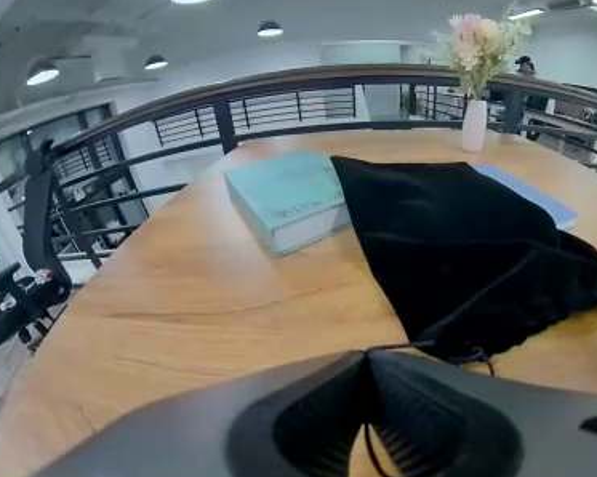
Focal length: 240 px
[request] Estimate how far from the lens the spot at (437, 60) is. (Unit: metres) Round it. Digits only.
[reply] 0.38
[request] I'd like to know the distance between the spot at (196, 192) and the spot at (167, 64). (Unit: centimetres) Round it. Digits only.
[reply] 647
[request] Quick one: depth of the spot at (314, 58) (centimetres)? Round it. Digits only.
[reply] 476
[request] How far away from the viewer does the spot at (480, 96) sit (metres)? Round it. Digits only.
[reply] 0.39
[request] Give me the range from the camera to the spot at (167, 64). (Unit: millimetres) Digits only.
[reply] 4763
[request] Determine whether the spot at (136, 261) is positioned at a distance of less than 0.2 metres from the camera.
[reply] No
